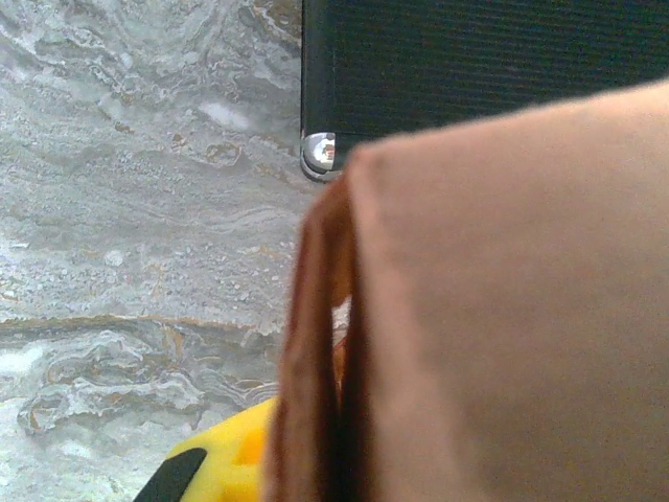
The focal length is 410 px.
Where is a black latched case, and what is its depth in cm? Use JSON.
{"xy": [391, 67], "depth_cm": 22.0}
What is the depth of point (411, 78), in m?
0.222
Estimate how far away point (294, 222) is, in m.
0.271
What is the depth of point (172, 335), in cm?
25.5
